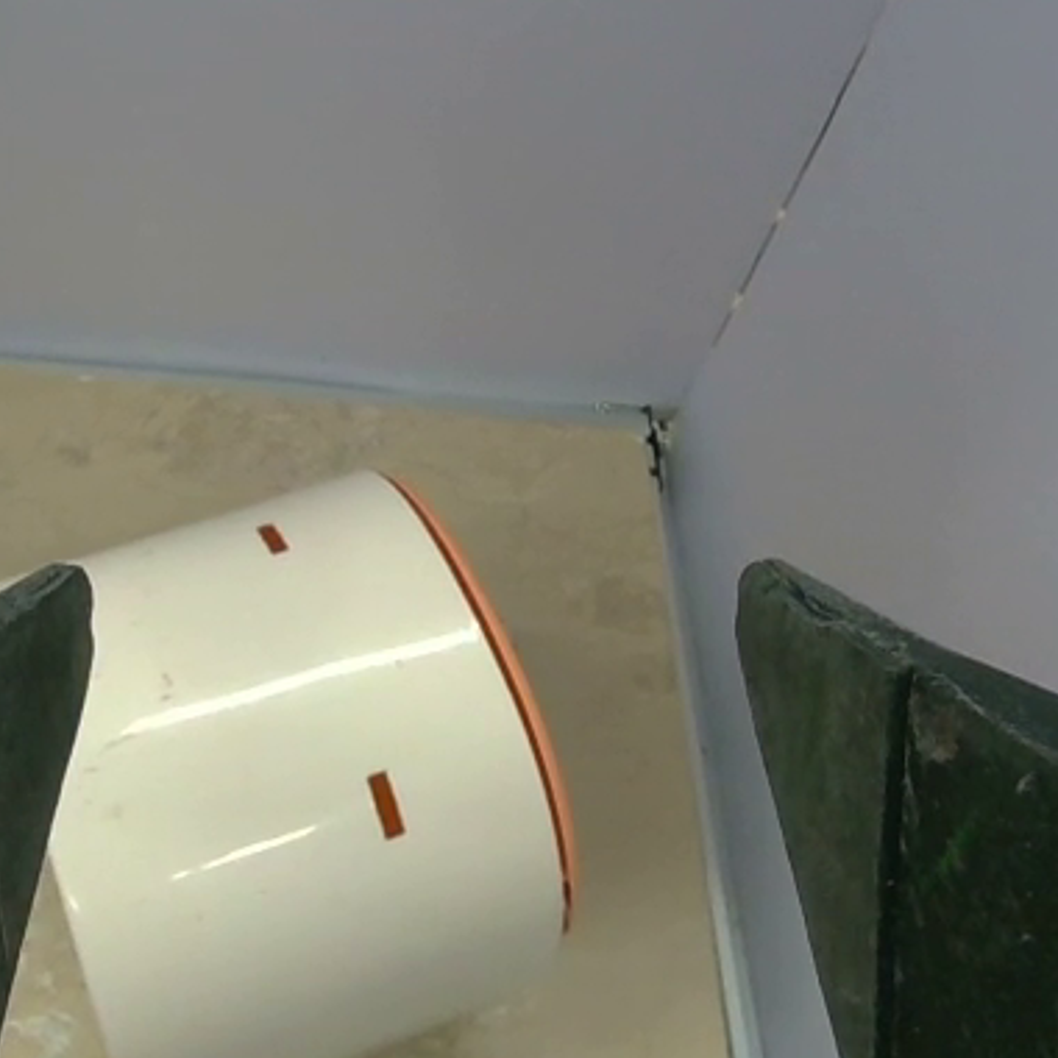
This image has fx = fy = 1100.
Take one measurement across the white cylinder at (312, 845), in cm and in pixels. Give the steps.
Actual span ≈ 20.9 cm
Edges: (213, 521), (374, 1048)
Span in pixels = √((374 − 213)² + (1048 − 521)²) = 551 px
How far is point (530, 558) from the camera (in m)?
0.74
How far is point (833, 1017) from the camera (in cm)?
11.8
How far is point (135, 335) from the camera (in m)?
0.79
